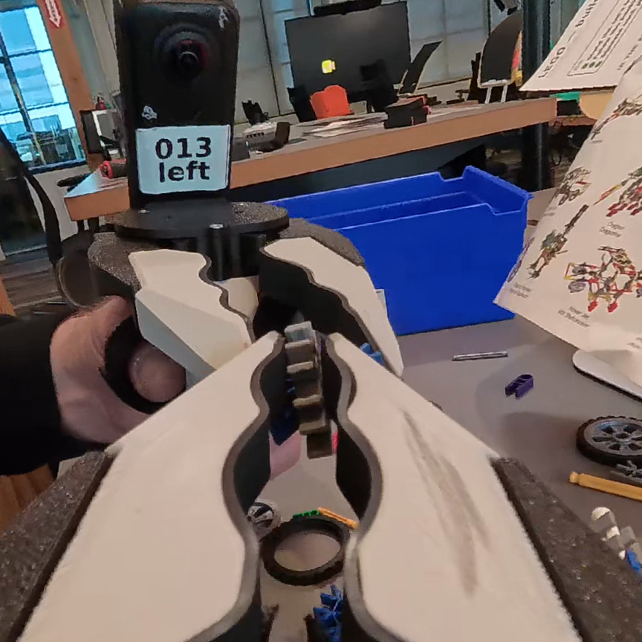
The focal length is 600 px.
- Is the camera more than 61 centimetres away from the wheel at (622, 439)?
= No
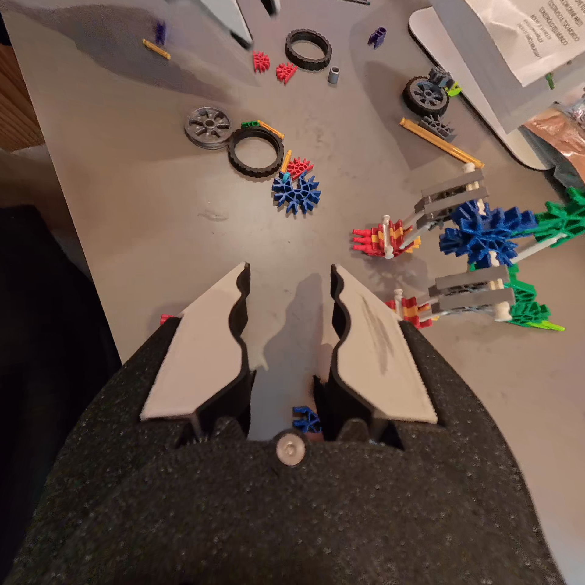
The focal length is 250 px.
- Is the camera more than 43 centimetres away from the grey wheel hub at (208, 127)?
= No
